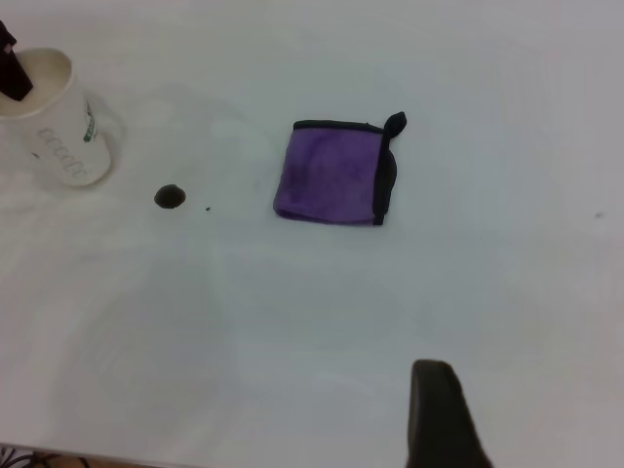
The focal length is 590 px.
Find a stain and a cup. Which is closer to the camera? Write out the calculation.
Stain: pixel (170, 195), depth ≈ 60.5 cm
Cup: pixel (58, 136), depth ≈ 53.8 cm
Compare the depths: 53.8 < 60.5
Closer: cup
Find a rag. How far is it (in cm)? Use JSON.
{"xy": [331, 173], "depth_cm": 59.5}
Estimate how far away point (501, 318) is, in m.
0.507
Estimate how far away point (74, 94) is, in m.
0.532
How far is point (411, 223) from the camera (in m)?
0.564
